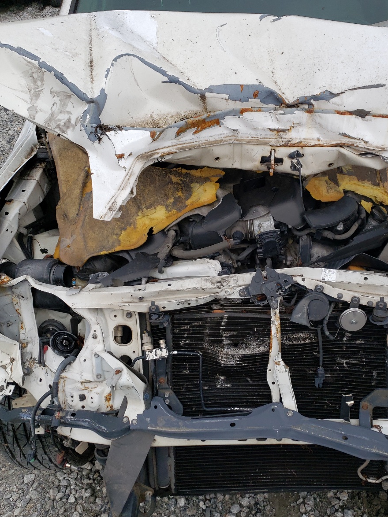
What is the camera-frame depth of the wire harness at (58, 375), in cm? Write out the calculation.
Edges: (77, 348), (57, 409)
True size parallel to the image plane ~ 16.9 cm
Size in the image = sqrt((77 - 57)**2 + (409 - 348)**2) = 64 px
Focal length ~ 530 px
Distance = focal length * true size / size in the image = 530 * 16.9 / 64 = 140.0 cm
